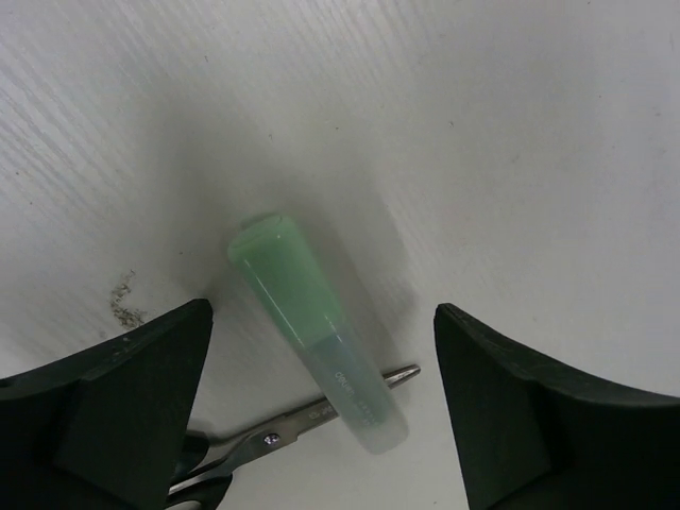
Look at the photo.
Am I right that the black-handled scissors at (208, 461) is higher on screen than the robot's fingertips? No.
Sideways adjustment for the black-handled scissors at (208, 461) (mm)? Should be 49 mm to the left.
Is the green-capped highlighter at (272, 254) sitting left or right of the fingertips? Left, judging by the image.
